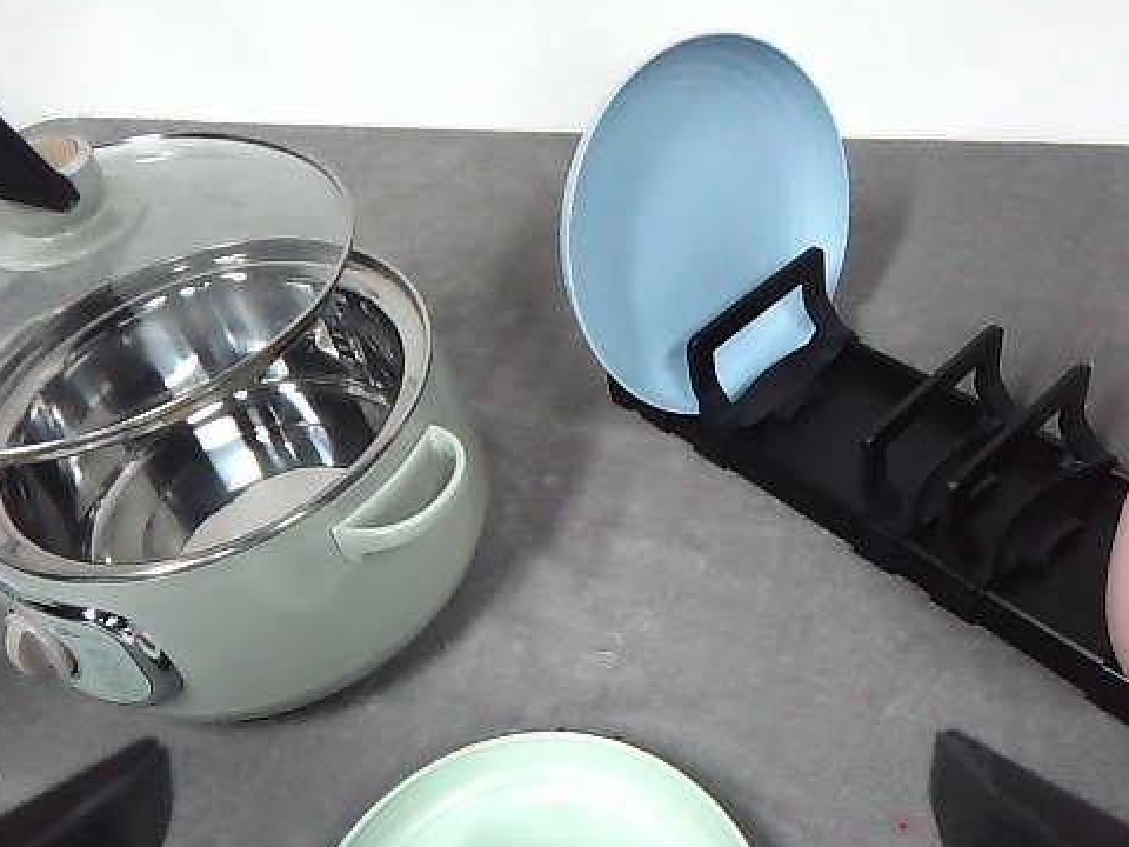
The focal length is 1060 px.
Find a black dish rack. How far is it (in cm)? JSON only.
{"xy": [911, 452], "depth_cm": 57.3}
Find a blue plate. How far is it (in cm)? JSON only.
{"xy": [706, 175], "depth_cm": 59.5}
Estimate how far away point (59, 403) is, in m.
0.519
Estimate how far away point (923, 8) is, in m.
0.723
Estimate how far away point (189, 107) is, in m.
1.005
